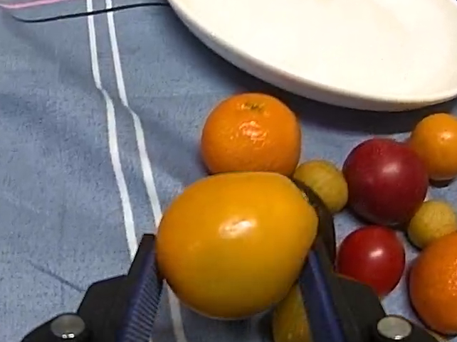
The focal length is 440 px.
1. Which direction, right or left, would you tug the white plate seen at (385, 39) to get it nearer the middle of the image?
Left
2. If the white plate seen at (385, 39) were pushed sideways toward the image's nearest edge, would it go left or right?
Right
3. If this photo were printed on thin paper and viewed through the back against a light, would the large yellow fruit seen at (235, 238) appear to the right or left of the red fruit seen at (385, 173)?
Right
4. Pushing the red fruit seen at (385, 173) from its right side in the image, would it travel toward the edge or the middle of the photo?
The middle
